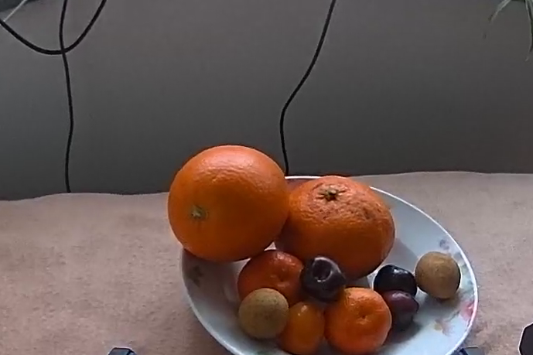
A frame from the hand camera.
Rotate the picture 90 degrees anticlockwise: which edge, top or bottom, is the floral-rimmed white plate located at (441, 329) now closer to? top
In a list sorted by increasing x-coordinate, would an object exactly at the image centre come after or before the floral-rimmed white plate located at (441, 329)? before
